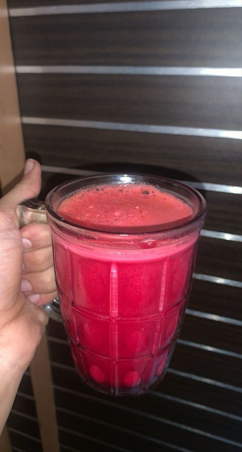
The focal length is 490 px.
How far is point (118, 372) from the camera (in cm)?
31.2
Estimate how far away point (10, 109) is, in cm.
41.7
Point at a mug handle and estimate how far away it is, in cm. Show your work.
Pixel: (37, 216)
Opposite edges: (28, 199), (57, 321)
Apparent span = sqrt((57 - 28)**2 + (321 - 199)**2) = 125 px
Actual span ~ 8.1 cm
Depth = focal length * actual span / apparent span = 490 * 8.1 / 125 = 31.8 cm
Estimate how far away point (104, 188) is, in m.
0.329
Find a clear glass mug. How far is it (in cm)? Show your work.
Pixel: (120, 286)
Opposite edges: (111, 174), (129, 393)
Apparent span = sqrt((129 - 111)**2 + (393 - 174)**2) = 220 px
Actual span ~ 13.1 cm
Depth = focal length * actual span / apparent span = 490 * 13.1 / 220 = 29.2 cm
